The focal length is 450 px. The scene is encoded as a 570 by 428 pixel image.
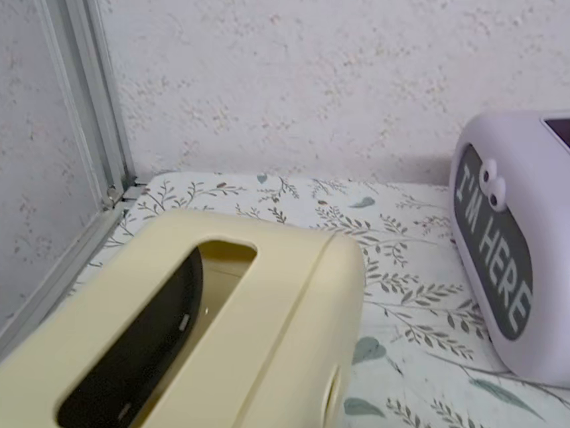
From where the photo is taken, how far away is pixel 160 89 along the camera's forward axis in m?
0.47

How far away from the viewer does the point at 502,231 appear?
255 mm

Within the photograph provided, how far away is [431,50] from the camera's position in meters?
0.40

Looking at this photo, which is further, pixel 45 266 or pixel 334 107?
pixel 334 107

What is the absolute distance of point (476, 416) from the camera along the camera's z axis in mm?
227

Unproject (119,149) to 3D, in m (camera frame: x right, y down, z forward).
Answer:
(-0.175, -0.061, 0.482)

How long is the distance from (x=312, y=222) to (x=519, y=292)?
0.19 m

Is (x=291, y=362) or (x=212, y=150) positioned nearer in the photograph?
(x=291, y=362)

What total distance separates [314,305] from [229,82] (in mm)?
331

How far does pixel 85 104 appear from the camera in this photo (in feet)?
1.44

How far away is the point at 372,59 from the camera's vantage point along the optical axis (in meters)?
0.42

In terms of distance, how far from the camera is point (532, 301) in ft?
0.70

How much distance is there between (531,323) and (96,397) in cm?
19.7

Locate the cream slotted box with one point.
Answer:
(166,382)

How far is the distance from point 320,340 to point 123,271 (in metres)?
0.09

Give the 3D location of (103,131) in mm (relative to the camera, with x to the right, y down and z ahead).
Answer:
(-182, -75, 460)

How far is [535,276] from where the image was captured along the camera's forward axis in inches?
8.35
